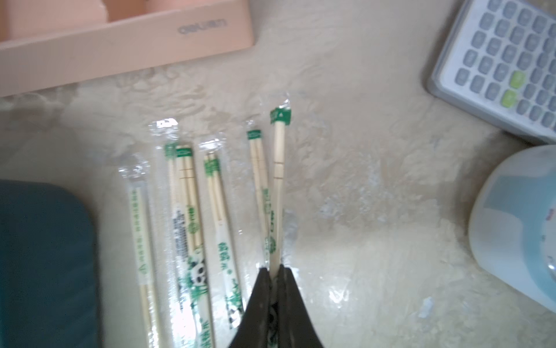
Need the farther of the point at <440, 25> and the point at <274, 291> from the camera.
My answer is the point at <440, 25>.
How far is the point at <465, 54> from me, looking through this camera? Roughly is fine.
It's about 6 inches away.
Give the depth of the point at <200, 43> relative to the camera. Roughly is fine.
Its depth is about 6 inches.
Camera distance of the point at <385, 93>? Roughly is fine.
I'd estimate 6 inches.
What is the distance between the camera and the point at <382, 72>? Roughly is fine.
Approximately 6 inches.
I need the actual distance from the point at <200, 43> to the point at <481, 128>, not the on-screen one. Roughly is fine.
Estimated: 9 inches.
